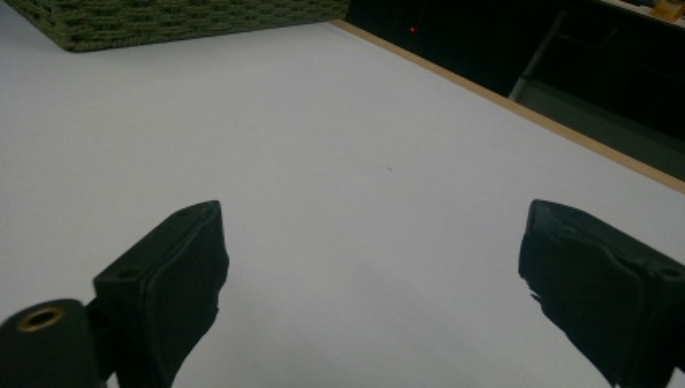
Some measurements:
which is nearer, pixel (648, 147) or the basket at (160, 20) -> The basket at (160, 20).
distance camera pixel (606, 101) -> Around 133.5 cm.
If I'm looking through this camera, how far away is pixel (89, 280)? -> Around 15.1 cm.
Give the depth of pixel (621, 118) relative to the camera. -> Around 132.9 cm.
What's the camera's distance to pixel (390, 364)? -> Around 15.4 cm.
What is the direct line distance between the basket at (160, 20) and pixel (621, 118)? -> Around 159.5 cm.
Estimate depth: pixel (475, 141). -> Around 33.3 cm.
the camera and pixel (273, 227) less than 30 cm apart? -> Yes.
